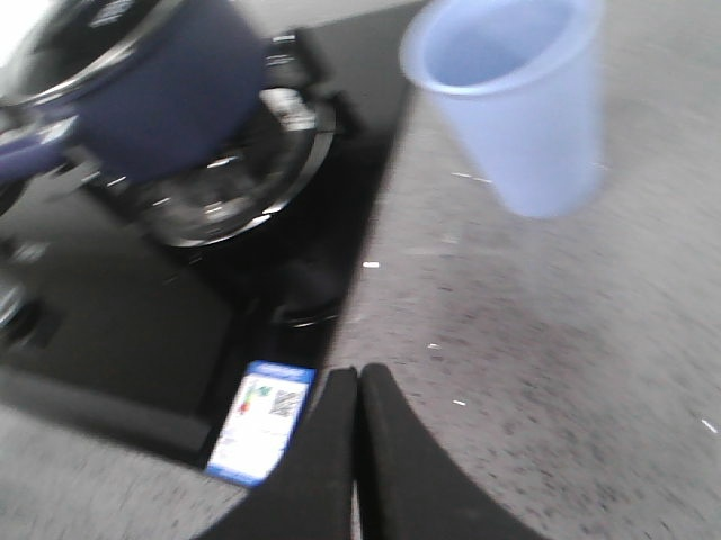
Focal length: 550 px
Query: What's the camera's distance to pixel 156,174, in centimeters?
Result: 37.1
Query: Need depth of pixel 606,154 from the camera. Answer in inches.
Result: 12.5
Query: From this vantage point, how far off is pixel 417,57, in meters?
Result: 0.261
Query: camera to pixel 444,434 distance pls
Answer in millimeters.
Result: 266
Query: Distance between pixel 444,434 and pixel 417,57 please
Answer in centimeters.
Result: 18.0
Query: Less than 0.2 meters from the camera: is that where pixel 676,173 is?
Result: Nope
